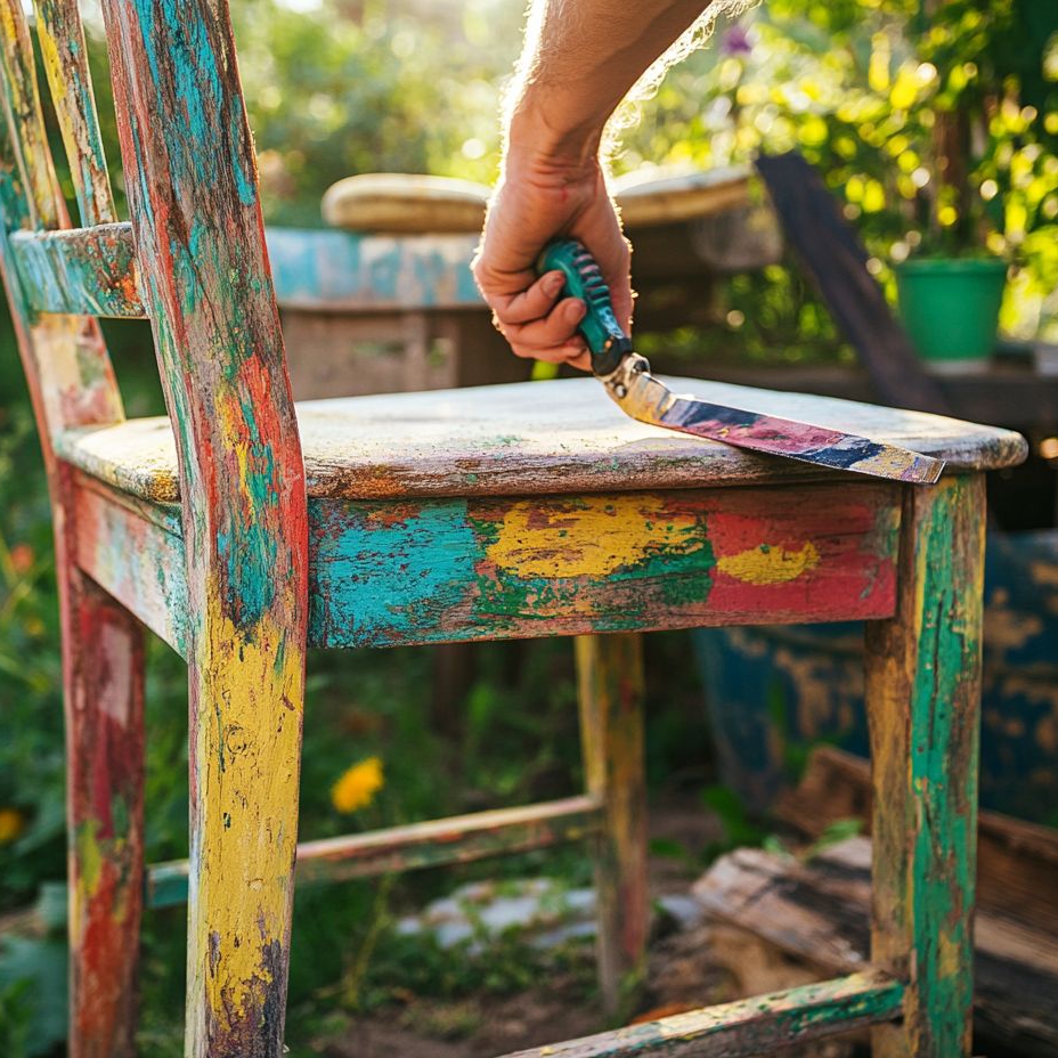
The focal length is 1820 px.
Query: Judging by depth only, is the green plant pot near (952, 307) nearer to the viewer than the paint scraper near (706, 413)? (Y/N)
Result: N
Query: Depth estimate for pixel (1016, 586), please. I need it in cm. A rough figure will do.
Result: Around 162 cm
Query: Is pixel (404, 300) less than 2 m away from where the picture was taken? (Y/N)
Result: Y
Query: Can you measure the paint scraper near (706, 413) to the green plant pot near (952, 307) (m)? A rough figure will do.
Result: Around 1.08 m
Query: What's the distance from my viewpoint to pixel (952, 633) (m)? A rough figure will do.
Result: Around 0.94 m
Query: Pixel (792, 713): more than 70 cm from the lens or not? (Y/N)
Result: Y
